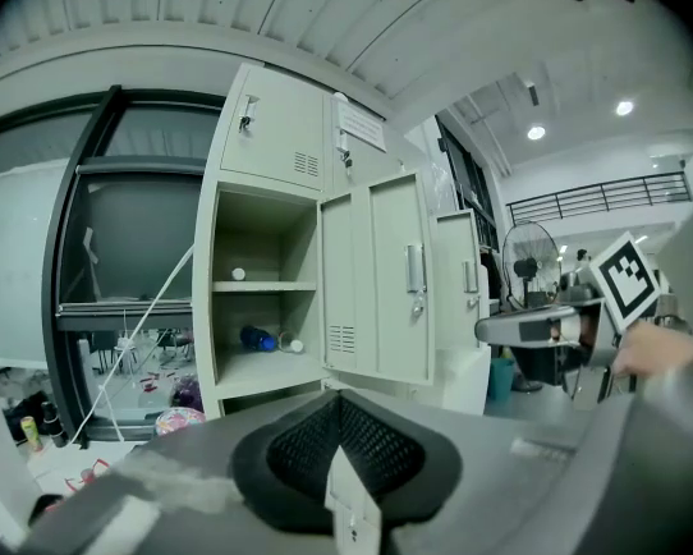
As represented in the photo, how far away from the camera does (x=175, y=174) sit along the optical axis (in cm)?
81.2

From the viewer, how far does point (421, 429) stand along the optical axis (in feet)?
0.197

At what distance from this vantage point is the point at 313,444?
71 millimetres

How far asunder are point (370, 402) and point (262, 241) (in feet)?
2.565

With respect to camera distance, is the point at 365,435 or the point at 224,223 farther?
the point at 224,223

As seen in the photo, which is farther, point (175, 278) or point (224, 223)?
point (175, 278)

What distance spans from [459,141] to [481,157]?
0.979 m

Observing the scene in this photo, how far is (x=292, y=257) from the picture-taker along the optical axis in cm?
67.4

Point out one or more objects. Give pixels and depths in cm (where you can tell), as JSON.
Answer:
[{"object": "standing fan", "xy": [535, 257]}, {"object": "blue bottle", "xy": [257, 339], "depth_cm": 55.9}]

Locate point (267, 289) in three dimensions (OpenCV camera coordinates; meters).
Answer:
(-0.184, 0.027, 0.430)

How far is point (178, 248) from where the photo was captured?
2.690ft

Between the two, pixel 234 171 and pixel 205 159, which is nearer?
pixel 234 171

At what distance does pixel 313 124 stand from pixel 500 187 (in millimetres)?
6590

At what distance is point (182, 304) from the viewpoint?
0.758 metres

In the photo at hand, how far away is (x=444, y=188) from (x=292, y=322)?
3.763ft

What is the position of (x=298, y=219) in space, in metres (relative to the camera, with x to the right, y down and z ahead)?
(-0.151, -0.188, 0.596)

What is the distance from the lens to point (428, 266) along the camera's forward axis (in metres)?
0.334

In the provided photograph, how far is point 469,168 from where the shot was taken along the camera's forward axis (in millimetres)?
4023
